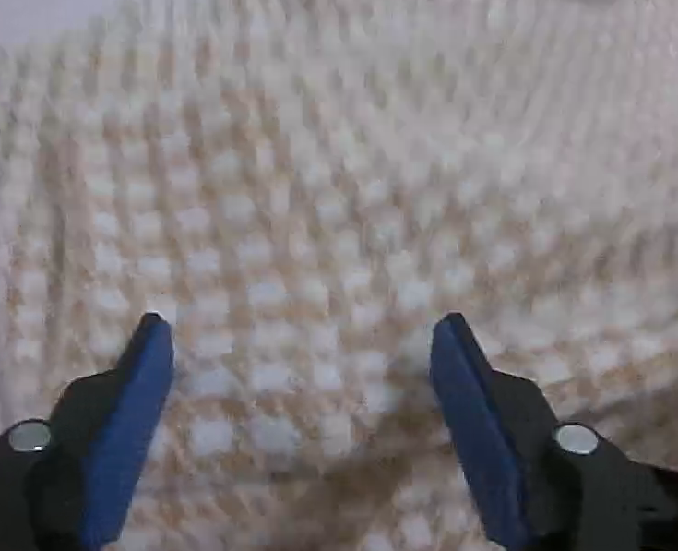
Using depth, how far is point column 60, row 7 from point column 126, row 236? (in millimeters) Format: JSON Answer: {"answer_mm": 162}
depth of point column 126, row 236
(in millimeters) Format: JSON Answer: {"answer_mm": 142}
From the camera, how far is point column 60, row 7? (in millimeters) Format: JSON Answer: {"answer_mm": 225}
How far into the scene is point column 395, row 215, counting from the camera? (in millimeters) Format: JSON Answer: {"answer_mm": 146}
what depth is point column 353, row 214 at
(in millimeters) Format: JSON Answer: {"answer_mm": 147}
